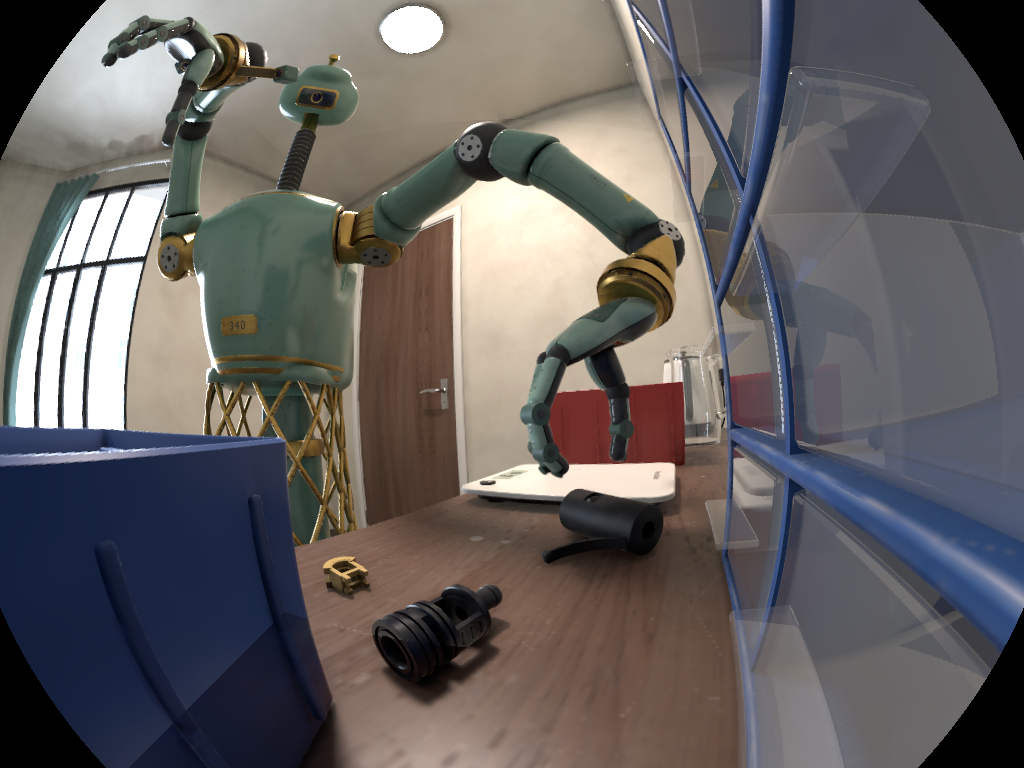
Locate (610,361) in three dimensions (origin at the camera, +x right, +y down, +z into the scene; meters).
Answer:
(0.072, -0.017, 0.240)

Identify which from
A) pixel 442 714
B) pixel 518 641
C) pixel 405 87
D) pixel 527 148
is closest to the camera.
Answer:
pixel 442 714

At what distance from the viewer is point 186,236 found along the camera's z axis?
1.052 feet

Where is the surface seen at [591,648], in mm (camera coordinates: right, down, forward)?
(31, 102, 100)

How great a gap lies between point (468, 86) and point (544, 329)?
1413mm

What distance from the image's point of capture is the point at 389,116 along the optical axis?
143.2 centimetres

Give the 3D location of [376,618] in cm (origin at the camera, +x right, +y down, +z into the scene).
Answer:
(-6.3, 10.9, 12.1)

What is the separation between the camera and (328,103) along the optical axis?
0.405 metres

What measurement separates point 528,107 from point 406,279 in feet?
4.151

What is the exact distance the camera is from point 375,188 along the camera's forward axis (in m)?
2.109

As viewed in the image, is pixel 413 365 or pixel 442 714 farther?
pixel 413 365

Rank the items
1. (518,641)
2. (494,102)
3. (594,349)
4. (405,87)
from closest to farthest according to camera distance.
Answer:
(518,641), (594,349), (405,87), (494,102)

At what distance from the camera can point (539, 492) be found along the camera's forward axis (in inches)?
12.06

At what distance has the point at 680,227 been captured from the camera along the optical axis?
1165 millimetres

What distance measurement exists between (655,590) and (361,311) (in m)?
2.253

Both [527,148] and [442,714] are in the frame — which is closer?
[442,714]

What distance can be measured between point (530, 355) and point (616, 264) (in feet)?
3.990

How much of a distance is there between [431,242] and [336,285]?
4.908 feet

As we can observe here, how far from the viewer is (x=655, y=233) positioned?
0.254 metres

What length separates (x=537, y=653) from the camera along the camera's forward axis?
3.95 inches

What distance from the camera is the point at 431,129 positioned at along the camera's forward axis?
1.603 meters

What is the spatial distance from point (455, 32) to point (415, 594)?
6.265 ft

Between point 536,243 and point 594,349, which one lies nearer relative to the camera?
point 594,349
